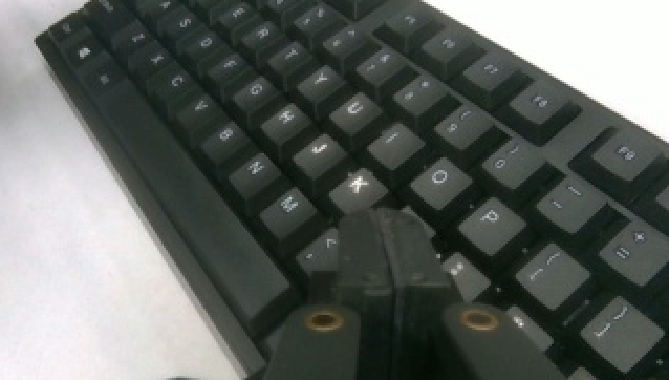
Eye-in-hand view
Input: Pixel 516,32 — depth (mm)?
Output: 188 mm
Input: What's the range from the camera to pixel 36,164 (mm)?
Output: 193 mm
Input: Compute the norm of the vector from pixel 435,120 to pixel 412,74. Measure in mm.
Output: 22 mm
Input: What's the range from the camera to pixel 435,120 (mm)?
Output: 144 mm
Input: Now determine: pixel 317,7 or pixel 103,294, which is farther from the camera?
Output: pixel 317,7
